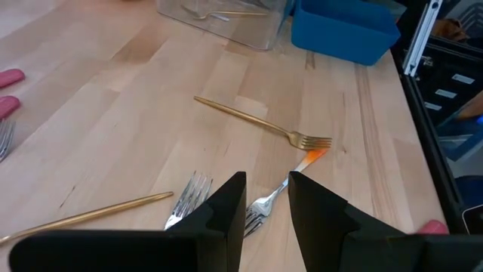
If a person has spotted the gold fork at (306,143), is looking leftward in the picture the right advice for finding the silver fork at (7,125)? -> yes
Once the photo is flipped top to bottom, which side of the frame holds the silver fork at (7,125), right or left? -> left
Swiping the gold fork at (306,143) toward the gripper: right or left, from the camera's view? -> left
